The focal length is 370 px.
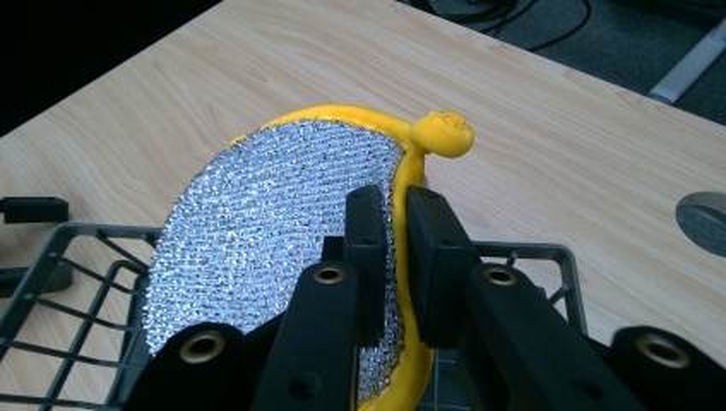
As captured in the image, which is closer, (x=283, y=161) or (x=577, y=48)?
(x=283, y=161)

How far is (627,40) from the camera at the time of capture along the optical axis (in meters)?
1.280

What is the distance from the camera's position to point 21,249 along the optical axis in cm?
31.0

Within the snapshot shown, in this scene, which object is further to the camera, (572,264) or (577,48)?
(577,48)

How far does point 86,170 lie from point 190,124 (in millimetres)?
104

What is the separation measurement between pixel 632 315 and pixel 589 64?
1.316m

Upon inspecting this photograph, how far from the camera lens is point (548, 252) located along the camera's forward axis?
5.53 inches

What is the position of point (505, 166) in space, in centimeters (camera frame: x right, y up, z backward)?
(11.0, 2.9, -28.5)

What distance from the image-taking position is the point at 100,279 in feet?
0.649

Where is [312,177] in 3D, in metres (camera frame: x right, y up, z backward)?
(-0.016, 0.009, -0.120)

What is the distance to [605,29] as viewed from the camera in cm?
132.2

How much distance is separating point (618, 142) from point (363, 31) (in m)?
0.266

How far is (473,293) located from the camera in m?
0.071

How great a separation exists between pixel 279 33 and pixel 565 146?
1.050 feet

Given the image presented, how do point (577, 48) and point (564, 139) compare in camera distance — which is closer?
point (564, 139)

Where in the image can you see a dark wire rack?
(69, 274)

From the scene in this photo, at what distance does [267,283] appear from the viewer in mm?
104

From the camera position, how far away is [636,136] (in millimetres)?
284
